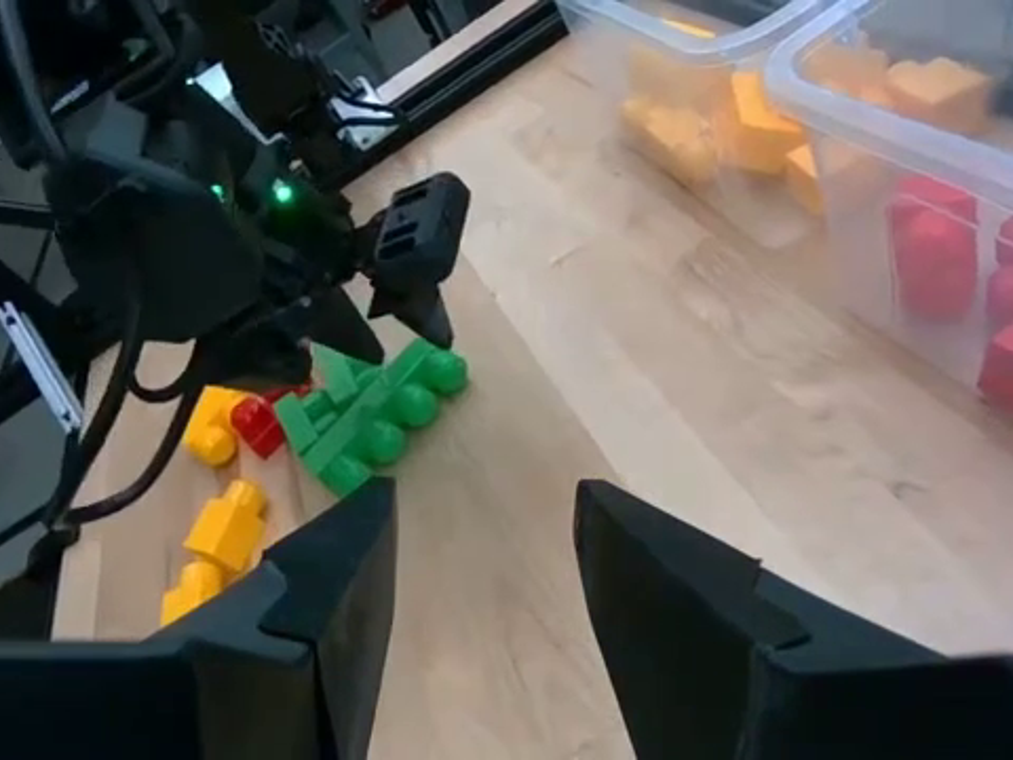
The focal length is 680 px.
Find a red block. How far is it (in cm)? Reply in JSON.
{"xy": [254, 423], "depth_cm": 50.8}
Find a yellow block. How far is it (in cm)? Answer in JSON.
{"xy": [940, 91], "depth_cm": 34.9}
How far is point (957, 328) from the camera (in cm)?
29.0
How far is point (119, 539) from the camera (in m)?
0.556
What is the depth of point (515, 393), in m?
0.447
